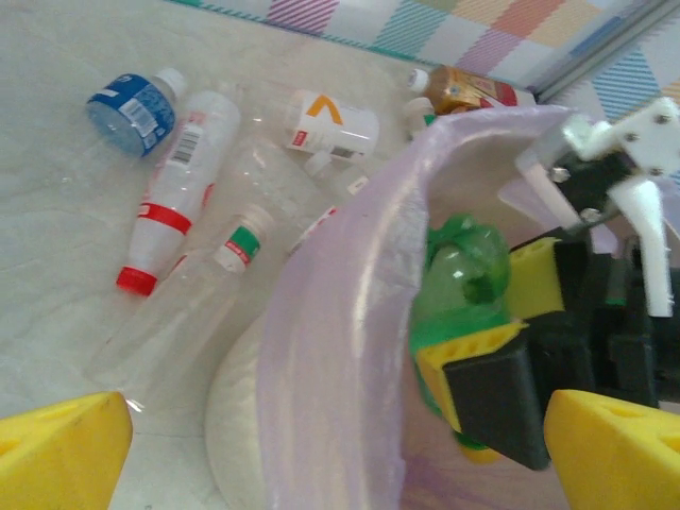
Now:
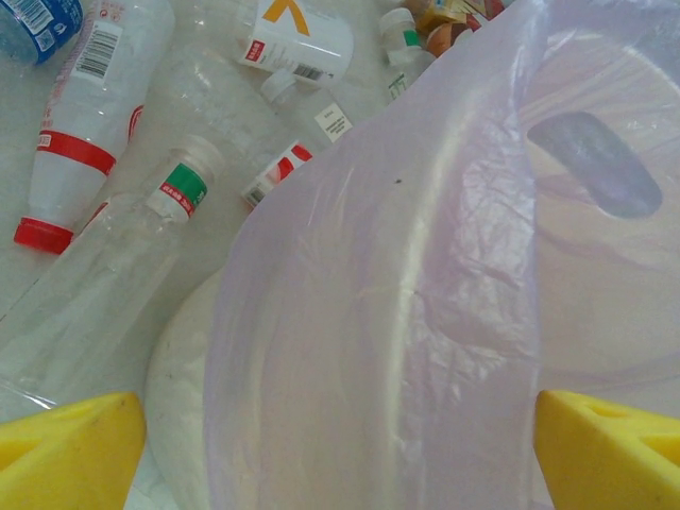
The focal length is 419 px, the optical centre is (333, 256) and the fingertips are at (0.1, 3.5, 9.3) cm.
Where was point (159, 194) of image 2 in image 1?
[224, 249]
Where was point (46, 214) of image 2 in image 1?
[140, 264]
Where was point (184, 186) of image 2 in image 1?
[243, 243]
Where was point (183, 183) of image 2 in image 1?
[242, 240]
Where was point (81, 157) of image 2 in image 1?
[168, 222]
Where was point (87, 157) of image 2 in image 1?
[172, 222]
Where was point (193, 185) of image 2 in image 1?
[250, 242]
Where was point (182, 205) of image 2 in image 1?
[241, 258]
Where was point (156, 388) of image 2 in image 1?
[216, 399]
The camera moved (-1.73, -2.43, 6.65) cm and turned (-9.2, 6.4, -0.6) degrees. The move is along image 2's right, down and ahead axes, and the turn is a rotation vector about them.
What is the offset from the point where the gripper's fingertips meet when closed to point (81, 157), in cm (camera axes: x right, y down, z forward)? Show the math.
Match in image 1: (168, 222)
Lens distortion: small, but the shift is too small to rely on once the turn is undone
Depth ≈ 27.4 cm
Right of the camera ≈ -16.7 cm
Down from the camera ≈ -6.5 cm
From the fingertips = (right, down, depth) - fingertips = (-16.7, -6.5, 27.4) - (0.1, 3.5, 9.3) = (-16.8, -10.0, 18.1) cm
Between the fingers? no
